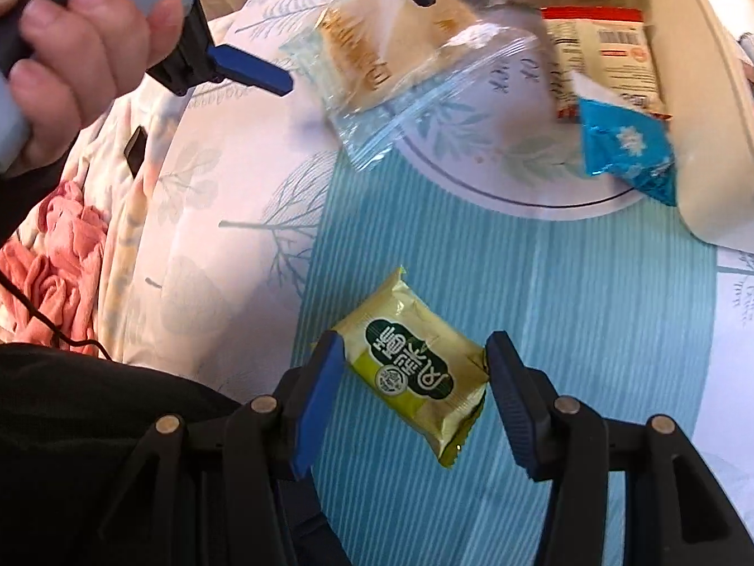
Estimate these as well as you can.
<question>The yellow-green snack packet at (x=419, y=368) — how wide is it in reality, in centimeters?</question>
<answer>3.8</answer>
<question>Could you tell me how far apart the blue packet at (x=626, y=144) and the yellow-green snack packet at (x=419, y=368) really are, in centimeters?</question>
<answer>12.9</answer>
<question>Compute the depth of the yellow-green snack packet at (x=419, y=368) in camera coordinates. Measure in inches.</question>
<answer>4.6</answer>
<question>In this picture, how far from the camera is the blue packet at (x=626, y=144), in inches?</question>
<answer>5.0</answer>
